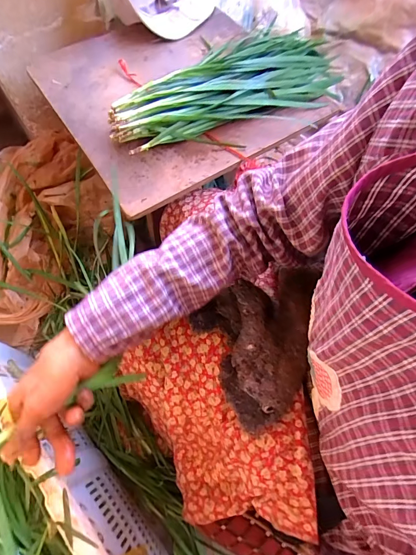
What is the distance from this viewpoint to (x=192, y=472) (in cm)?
44.4

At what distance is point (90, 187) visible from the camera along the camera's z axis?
2.561ft

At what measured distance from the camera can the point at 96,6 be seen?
2.557 feet

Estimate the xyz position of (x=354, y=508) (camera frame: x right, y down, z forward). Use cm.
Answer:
(11.4, 18.0, 26.1)

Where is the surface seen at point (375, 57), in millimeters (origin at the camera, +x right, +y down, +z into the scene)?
(486, -642, 951)

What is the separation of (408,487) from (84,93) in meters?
0.728

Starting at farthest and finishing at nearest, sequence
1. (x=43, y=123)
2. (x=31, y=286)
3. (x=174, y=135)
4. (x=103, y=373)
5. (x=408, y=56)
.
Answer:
(x=43, y=123), (x=31, y=286), (x=174, y=135), (x=103, y=373), (x=408, y=56)

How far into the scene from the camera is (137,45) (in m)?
0.685

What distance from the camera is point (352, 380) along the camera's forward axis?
0.232 m

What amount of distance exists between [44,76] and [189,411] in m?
0.709

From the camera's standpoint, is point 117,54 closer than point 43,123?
Yes

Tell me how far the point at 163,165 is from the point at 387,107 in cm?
37.1

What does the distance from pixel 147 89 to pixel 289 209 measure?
36.3 cm

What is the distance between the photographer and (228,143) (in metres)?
0.547

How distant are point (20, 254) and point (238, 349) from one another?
0.623m

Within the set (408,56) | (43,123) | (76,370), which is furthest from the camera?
(43,123)

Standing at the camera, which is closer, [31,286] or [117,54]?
[117,54]

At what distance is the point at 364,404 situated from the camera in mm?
218

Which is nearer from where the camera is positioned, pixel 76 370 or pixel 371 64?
pixel 76 370

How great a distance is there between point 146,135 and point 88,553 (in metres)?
0.549

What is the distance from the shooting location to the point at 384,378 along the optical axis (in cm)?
20.3

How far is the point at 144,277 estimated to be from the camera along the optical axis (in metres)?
0.307

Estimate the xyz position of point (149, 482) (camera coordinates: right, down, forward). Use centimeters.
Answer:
(-11.7, 40.7, 65.0)
